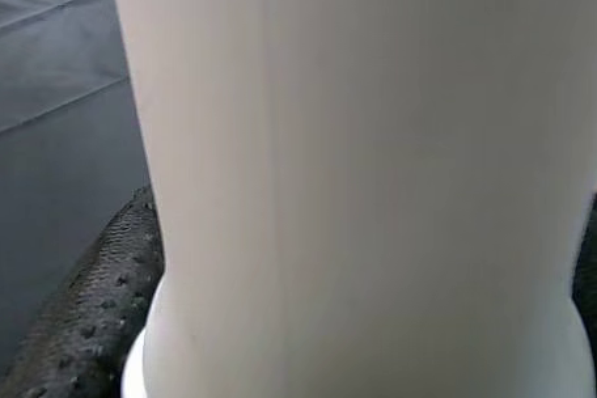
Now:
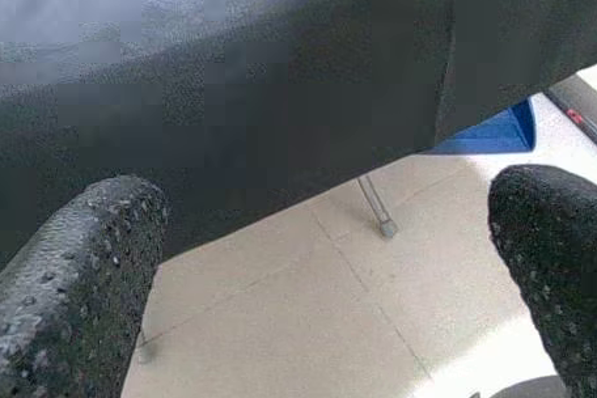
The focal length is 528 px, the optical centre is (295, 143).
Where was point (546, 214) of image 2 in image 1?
on the gripper
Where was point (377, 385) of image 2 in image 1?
out of view
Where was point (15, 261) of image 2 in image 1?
on the gripper
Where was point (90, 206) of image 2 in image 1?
on the gripper
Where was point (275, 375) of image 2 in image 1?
out of view
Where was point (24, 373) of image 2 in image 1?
on the gripper
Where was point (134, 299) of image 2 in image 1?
on the gripper
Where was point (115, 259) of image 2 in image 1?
on the gripper
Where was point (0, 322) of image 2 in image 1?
on the gripper
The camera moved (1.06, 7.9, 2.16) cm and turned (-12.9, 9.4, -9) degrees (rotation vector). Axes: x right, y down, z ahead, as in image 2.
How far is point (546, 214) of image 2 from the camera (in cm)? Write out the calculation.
In image 1: it moves with the camera, so can't triangulate
Estimated depth ≈ 8.4 cm
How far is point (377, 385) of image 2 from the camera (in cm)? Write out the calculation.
In image 1: out of view, so can't triangulate
Estimated depth ≈ 81.3 cm
